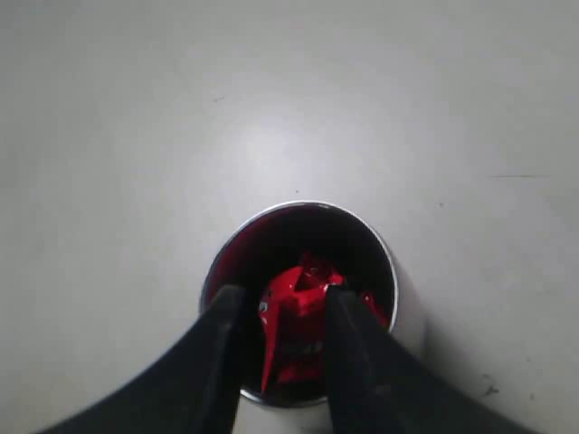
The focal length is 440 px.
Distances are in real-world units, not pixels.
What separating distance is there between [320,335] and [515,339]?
0.090 m

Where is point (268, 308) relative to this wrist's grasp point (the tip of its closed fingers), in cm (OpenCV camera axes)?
(-0.6, 0.7, 3.7)

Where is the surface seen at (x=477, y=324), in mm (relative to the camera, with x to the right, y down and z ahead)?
(80, 53, 189)

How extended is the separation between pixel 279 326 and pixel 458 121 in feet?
0.501

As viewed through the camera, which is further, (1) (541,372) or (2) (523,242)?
(2) (523,242)

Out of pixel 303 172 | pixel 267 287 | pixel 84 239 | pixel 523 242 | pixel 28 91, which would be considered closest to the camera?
pixel 267 287

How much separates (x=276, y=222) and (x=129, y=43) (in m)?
0.285

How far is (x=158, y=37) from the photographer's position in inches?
14.43

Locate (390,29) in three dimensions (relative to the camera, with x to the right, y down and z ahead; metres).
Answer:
(0.065, -0.107, 0.284)

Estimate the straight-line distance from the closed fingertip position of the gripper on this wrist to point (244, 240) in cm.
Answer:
4.7

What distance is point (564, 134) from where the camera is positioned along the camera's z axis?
0.214m

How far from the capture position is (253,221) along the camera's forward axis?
159 millimetres

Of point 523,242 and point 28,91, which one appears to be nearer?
point 523,242

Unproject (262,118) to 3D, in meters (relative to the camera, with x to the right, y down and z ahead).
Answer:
(-0.016, -0.051, 0.286)

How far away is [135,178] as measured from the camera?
0.299 meters

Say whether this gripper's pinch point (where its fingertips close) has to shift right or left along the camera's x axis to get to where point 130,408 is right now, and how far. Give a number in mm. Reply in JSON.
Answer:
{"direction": "left", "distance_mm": 22}

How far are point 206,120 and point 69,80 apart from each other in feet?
0.527

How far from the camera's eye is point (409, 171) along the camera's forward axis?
23.3 cm

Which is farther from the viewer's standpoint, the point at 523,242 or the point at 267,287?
the point at 523,242

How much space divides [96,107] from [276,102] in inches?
6.13

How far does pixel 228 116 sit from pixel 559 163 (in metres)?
0.191

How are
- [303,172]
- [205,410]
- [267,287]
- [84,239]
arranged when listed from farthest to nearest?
[84,239] > [303,172] > [267,287] > [205,410]

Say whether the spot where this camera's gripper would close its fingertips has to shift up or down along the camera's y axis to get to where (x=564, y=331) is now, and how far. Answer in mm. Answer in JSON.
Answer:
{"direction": "down", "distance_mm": 21}

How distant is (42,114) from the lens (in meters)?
0.371

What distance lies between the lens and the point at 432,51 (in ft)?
0.866

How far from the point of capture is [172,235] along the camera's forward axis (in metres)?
0.266

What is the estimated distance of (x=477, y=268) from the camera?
0.199m
